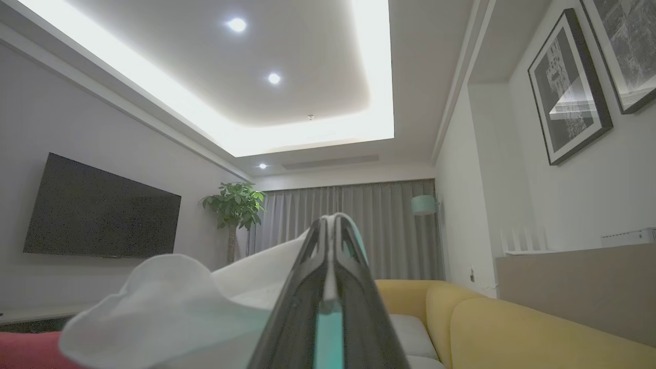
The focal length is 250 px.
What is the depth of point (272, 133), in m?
3.249
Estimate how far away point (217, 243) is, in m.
3.424
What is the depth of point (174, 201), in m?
2.737
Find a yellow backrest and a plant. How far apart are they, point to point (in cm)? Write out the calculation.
Yellow backrest: pixel (506, 336), depth ≈ 70.1 cm
Plant: pixel (236, 205), depth ≈ 332.9 cm
Offset in the image plane ≈ 176.3 cm
Depth offset = 332.9 - 70.1 = 262.8 cm
Total distance = √(offset in the image plane² + depth offset²) = √(176.3² + 262.8²) = 316.5 cm
